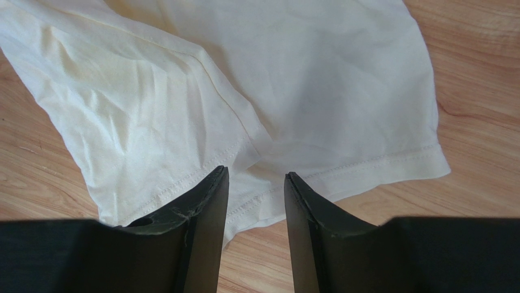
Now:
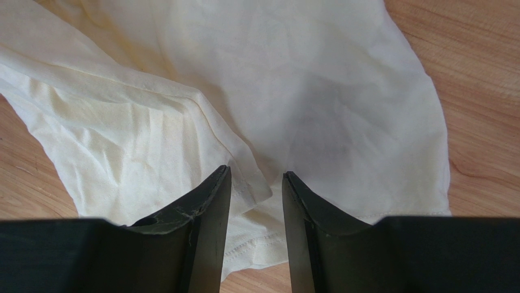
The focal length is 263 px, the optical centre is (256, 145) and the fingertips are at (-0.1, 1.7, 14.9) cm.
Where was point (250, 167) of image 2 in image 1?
[253, 123]
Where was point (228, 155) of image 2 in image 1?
[231, 112]
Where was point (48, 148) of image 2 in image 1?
[55, 118]
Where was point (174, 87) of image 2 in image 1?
[179, 42]
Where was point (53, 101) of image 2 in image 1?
[63, 59]
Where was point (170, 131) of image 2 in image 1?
[175, 93]
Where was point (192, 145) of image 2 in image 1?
[196, 105]
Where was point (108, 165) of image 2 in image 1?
[115, 131]
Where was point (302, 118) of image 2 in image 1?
[299, 71]
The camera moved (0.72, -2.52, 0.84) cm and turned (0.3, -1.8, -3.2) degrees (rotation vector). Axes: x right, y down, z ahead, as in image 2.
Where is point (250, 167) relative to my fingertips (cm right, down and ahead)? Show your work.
Same point in image 1: (253, 123)
Lens distortion: small
Corrected for the turn = (253, 123) rotated by (-0.3, 1.8, 3.2) degrees = (262, 124)
Parallax in y = 124 - 167 = -43 px
Pixels from centre = 124 - 145 = -21 px
Depth = (focal length × move down - pixels from centre × move ahead) / parallax = (263 × (-2.52) - (-21) × 0.84) / (-43) = (-662.76 - (-17.64)) / (-43) = -645.12 / (-43) = 15.0 cm
Right of the camera = (x - centre x) × depth / focal length = (250 - 256) × 15.0 / 263 = -0.3 cm
Down from the camera = (y - centre y) × depth / focal length = (167 - 145) × 15.0 / 263 = 1.3 cm
From the fingertips = (right, down, depth) - fingertips = (-0.3, 1.3, 15.0) - (-0.1, 1.7, 14.9) = (-0.2, -0.4, 0.1) cm
Between the fingers? yes
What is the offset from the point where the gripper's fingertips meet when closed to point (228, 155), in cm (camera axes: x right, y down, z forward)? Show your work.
Same point in image 1: (231, 112)
Lens distortion: small
Corrected for the turn = (231, 112) rotated by (-0.3, 1.8, 3.2) degrees = (241, 112)
Parallax in y = 112 - 155 = -43 px
Pixels from centre = 112 - 145 = -33 px
Depth = (focal length × move down - pixels from centre × move ahead) / parallax = (263 × (-2.52) - (-33) × 0.84) / (-43) = (-662.76 - (-27.72)) / (-43) = -635.04 / (-43) = 14.8 cm
Right of the camera = (x - centre x) × depth / focal length = (228 - 256) × 14.8 / 263 = -1.6 cm
Down from the camera = (y - centre y) × depth / focal length = (155 - 145) × 14.8 / 263 = 0.6 cm
From the fingertips = (right, down, depth) - fingertips = (-1.6, 0.6, 14.8) - (-0.1, 1.7, 14.9) = (-1.5, -1.1, -0.1) cm
Between the fingers? maybe
